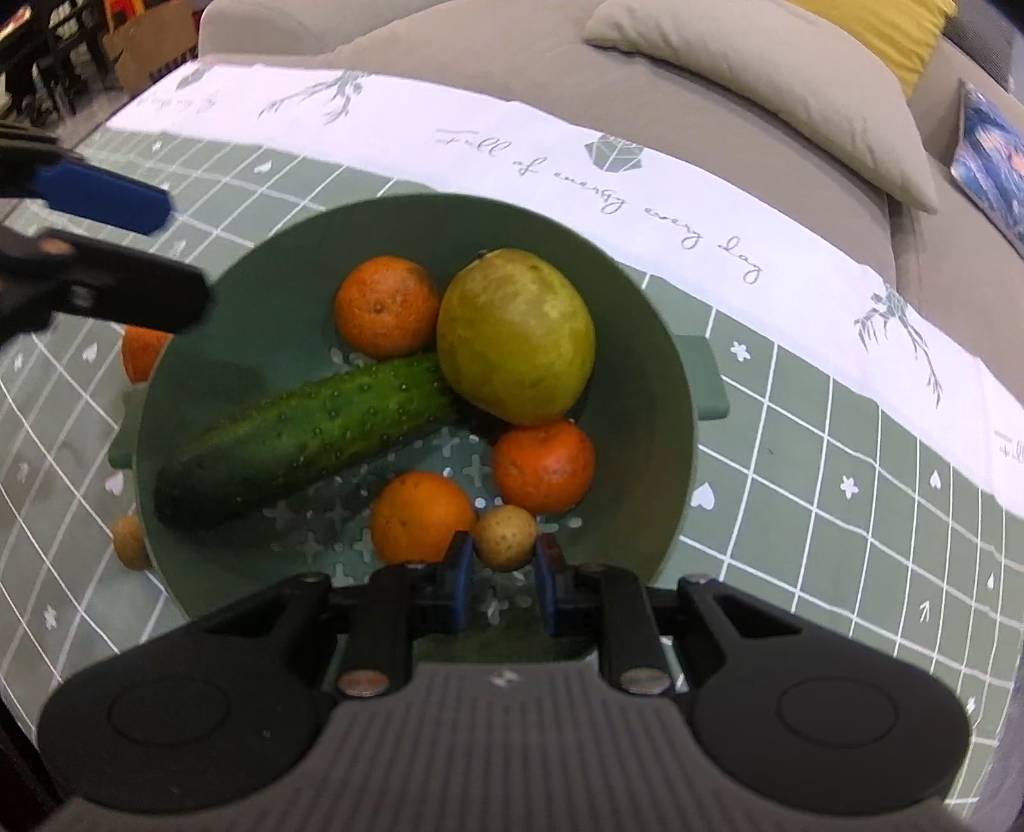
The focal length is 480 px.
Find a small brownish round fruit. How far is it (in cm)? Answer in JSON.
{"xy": [506, 536], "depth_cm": 14.7}
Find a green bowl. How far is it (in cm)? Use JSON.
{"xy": [640, 308], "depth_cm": 17.1}
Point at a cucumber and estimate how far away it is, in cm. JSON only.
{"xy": [308, 442], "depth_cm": 15.6}
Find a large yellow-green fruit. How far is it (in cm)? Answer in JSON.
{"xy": [516, 336], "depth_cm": 16.2}
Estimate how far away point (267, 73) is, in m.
0.393
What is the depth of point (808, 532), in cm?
22.0
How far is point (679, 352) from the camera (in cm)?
15.8
